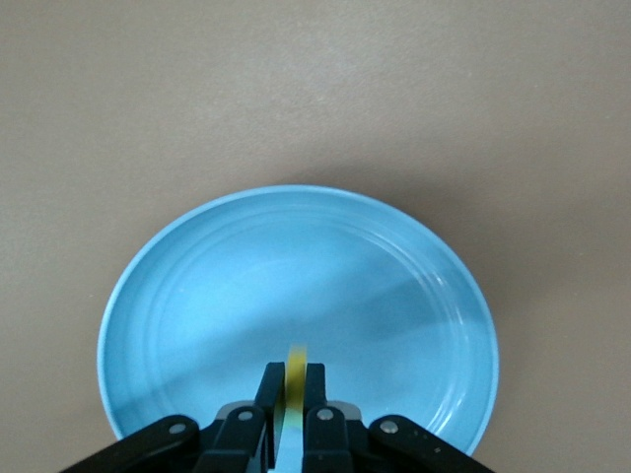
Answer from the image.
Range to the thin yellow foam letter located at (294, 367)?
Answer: It's roughly 15.4 cm from the lens.
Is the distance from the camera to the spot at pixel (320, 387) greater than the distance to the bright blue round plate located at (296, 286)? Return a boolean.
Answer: false
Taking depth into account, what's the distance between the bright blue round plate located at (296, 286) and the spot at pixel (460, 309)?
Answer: Somewhere around 8.2 cm.
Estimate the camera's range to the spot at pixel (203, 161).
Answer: Estimated at 18.6 cm.
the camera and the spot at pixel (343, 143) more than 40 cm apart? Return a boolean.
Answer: false
